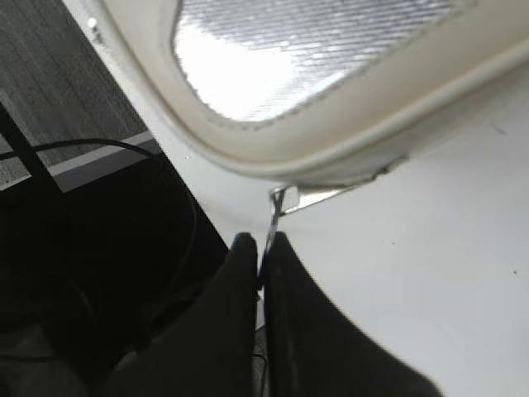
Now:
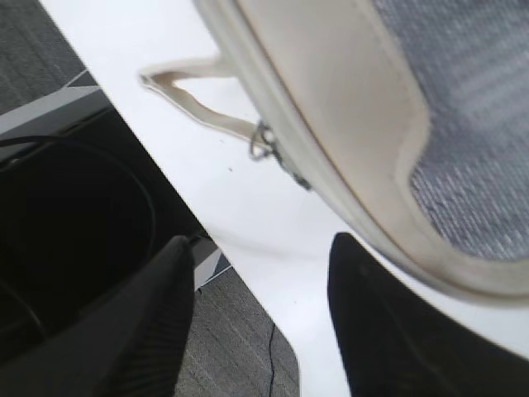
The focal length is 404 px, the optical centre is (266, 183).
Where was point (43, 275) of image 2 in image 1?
[94, 263]
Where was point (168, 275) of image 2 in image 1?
on the gripper
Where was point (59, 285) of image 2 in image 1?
[107, 275]
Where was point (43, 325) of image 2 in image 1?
[87, 308]
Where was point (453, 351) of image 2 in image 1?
on the gripper
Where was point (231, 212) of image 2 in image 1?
[204, 179]
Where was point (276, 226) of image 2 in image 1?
[245, 191]
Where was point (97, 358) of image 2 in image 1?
on the gripper
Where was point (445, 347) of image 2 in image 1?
on the gripper
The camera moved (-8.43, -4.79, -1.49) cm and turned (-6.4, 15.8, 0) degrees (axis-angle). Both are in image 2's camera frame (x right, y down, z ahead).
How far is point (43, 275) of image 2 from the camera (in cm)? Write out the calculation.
Match in image 1: (94, 263)
Lens distortion: small
With the camera's turn undone = (94, 263) rotated by (6.4, -15.8, 0) degrees = (-55, 227)
Disparity in x = -55 - 43 = -98 px
Pixels from centre = -55 - 266 = -321 px
Depth = (focal length * move right - pixels from centre * move ahead) / disparity = (404 * (-8.43) - (-321) * (-1.49)) / (-98) = (-3405.72 - 478.29) / (-98) = -3884.01 / (-98) = 39.6 cm
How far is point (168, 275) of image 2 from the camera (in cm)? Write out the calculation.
Match in image 1: it moves with the camera, so can't triangulate
Depth ~ 9.4 cm
